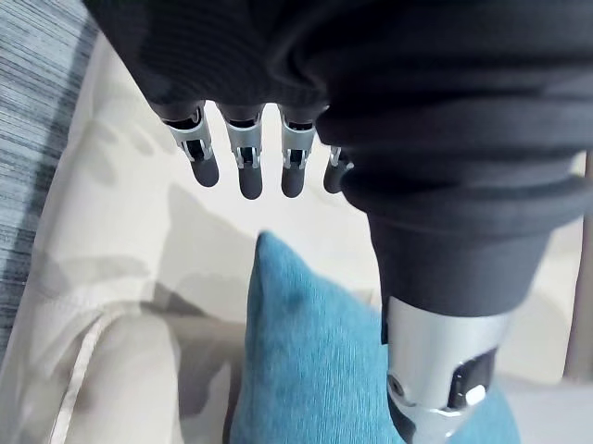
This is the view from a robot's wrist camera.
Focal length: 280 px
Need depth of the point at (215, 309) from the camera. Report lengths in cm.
28.3 cm
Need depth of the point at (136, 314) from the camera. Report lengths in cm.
24.2 cm
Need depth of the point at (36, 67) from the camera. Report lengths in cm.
53.2 cm
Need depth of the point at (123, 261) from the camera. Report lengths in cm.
25.1 cm
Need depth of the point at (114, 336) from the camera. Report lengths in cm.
22.9 cm
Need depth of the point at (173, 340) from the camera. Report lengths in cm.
22.7 cm
